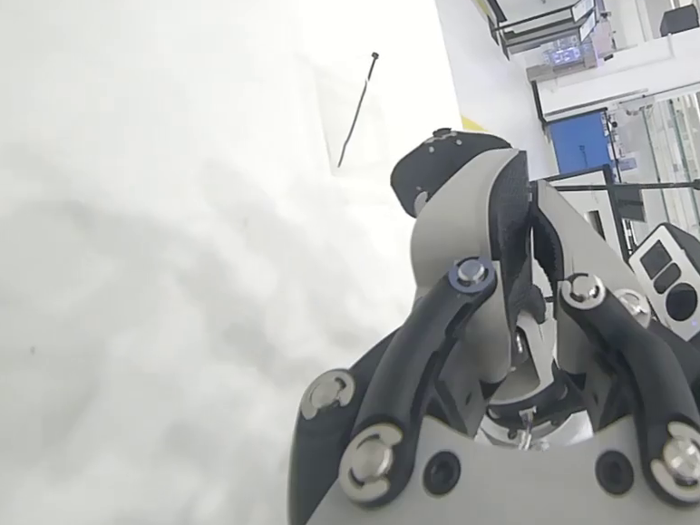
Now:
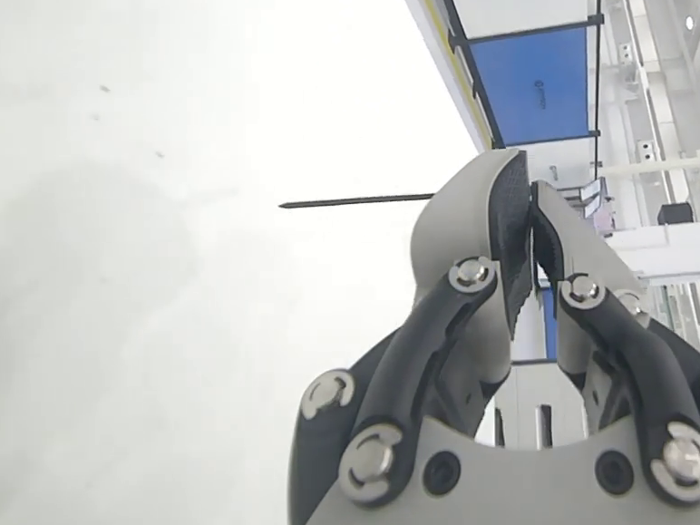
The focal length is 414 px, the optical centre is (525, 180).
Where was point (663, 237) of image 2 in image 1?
[667, 49]
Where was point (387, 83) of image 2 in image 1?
out of view
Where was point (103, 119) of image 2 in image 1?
out of view
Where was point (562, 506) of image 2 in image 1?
on the gripper
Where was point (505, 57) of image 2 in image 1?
out of view
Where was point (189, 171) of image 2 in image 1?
out of view
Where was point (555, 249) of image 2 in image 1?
on the gripper
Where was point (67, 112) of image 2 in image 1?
out of view
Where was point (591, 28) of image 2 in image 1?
out of view
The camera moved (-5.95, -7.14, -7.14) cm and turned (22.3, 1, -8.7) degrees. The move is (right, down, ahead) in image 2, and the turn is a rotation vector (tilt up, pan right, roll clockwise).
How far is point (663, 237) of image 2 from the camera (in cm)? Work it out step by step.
Same point in image 1: (667, 49)
Lens distortion: small
Without the rotation = (667, 49) rotated by (-22.3, -1, 8.7) degrees = (660, 235)
Disparity in x = 660 − 663 = -3 px, too small to triangulate
Depth by eye ≈ 334.9 cm
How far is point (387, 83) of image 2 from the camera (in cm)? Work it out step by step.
Same point in image 1: out of view, so can't triangulate
Depth by eye ≈ 39.7 cm
